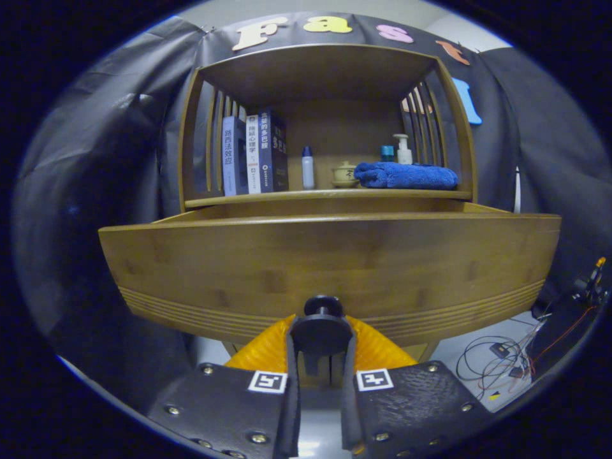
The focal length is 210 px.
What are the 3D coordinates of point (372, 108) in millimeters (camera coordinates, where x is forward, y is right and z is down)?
(566, 213, -472)

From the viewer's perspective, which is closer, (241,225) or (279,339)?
(279,339)

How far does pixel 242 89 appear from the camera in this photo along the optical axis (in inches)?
17.45

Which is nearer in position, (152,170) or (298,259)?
(298,259)

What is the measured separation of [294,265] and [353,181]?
430 millimetres

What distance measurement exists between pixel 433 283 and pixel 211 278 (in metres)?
0.176

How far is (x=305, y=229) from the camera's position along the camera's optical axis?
0.135 metres

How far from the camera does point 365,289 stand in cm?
14.1

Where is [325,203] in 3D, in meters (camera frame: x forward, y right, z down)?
(0.340, 0.032, -0.049)

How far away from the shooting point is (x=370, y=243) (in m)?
0.133

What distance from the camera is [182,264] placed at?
15.5cm

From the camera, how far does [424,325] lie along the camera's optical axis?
0.142 metres

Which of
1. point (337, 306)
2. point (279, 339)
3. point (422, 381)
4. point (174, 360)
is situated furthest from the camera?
point (174, 360)

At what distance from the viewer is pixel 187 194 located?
0.354m

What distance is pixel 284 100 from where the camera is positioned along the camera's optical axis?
56.5 cm

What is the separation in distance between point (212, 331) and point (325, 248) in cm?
14.9

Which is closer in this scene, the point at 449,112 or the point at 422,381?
the point at 422,381

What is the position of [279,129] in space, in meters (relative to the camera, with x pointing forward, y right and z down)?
(0.542, -0.082, -0.336)

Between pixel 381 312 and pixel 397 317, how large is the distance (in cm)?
1.7

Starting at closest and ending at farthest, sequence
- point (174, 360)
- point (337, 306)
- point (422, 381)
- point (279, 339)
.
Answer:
point (422, 381), point (279, 339), point (337, 306), point (174, 360)

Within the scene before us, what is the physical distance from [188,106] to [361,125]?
0.517 metres

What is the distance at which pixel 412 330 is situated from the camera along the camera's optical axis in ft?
0.474

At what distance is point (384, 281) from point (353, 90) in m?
0.641
